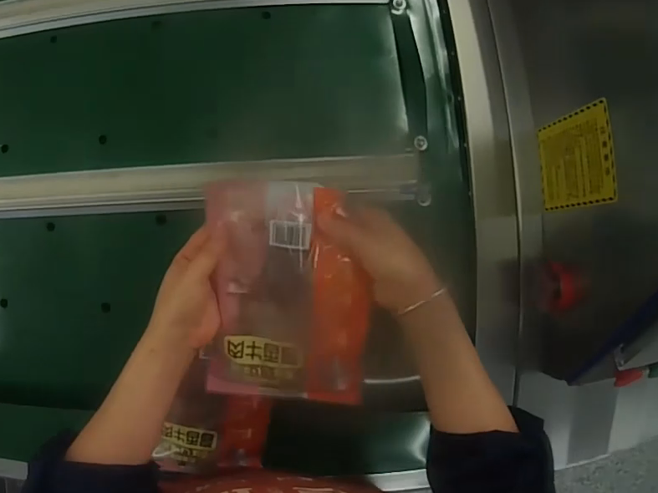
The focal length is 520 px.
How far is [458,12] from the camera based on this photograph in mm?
636

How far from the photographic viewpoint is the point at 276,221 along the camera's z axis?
442mm

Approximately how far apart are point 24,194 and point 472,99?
1.948 ft

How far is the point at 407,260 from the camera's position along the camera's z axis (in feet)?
1.429

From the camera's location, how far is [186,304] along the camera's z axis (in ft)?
1.412

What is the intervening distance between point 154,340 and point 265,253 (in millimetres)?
123

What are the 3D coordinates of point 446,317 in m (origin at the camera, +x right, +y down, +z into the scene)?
(0.102, 0.060, 0.432)

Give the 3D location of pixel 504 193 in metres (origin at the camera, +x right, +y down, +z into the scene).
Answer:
(0.237, -0.066, 0.660)

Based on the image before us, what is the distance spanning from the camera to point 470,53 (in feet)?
2.098

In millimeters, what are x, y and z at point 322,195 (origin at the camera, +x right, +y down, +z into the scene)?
(-5, -46, 463)

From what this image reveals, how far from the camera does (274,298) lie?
460mm

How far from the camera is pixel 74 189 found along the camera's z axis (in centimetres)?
57.8

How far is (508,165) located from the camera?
66.0 cm

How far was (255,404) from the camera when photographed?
1.968 feet
